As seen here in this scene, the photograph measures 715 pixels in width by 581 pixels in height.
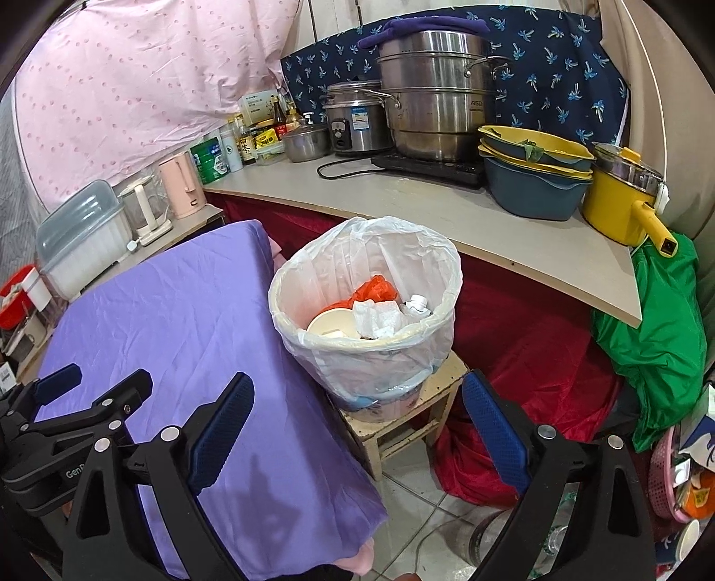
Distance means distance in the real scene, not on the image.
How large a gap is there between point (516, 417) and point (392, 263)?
0.39m

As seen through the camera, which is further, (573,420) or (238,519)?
(573,420)

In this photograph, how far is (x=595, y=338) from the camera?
0.35 m

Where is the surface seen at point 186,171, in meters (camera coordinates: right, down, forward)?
(-0.606, -0.451, 0.755)

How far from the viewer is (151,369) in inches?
11.96

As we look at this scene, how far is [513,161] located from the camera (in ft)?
1.13

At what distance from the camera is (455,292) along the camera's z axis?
305mm

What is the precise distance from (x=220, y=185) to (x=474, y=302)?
0.92 m

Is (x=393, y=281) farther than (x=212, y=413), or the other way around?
(x=393, y=281)

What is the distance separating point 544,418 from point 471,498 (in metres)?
0.37

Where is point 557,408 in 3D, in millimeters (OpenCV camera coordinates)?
(405, 221, 429)

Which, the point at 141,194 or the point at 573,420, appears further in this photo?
the point at 141,194

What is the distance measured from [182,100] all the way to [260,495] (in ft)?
4.29

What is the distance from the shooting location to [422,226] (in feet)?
1.28

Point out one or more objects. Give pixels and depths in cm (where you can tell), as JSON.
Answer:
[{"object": "small wooden stool", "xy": [405, 421]}, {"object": "green bag", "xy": [648, 313]}, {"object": "orange bag", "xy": [373, 288], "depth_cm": 37.5}, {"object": "paper cup", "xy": [331, 324], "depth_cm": 34.5}, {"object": "white bag", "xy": [367, 313], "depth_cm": 31.8}]

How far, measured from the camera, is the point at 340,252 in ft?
1.49

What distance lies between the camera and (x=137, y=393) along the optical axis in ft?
0.36

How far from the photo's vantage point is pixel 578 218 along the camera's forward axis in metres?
0.41
